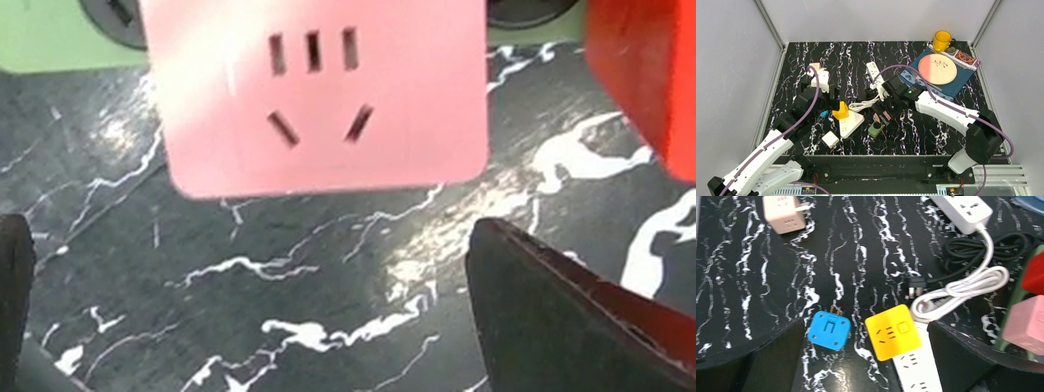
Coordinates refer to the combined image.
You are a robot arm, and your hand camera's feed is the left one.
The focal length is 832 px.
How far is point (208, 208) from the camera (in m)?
0.261
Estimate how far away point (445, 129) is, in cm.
14.7
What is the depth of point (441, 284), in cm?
26.2
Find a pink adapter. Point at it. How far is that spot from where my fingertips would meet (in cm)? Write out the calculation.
Where the fingertips would meet: at (247, 229), depth ~ 14.9 cm
Pink adapter: at (318, 13), depth ~ 14.2 cm
Forward = object depth - fingertip depth = 14.2 - 14.9 = -0.7 cm
Right of the fingertips ~ 1.2 cm
Down from the fingertips ~ -3.8 cm
Distance = sqrt(forward**2 + right**2 + down**2) = sqrt((-0.7)**2 + 1.2**2 + (-3.8)**2) = 4.0 cm
